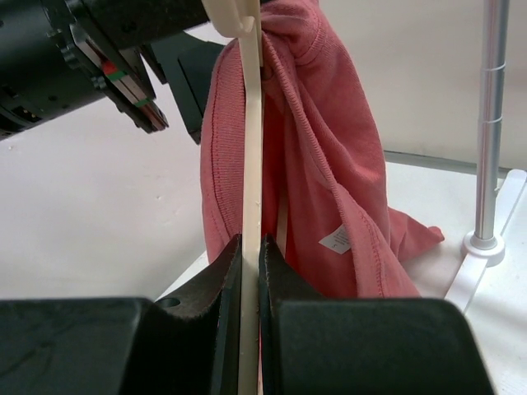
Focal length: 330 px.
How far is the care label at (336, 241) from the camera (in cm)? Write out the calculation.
True span ≈ 1.3 cm
Endpoints: (330, 233), (344, 252)
Span in the image = √((344 − 330)² + (252 − 233)²) = 24 px
Distance = focal length × true span / span in the image = 330 × 1.3 / 24 = 17.9 cm
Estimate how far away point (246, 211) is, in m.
0.127
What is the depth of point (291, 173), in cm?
16.7
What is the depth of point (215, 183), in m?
0.153
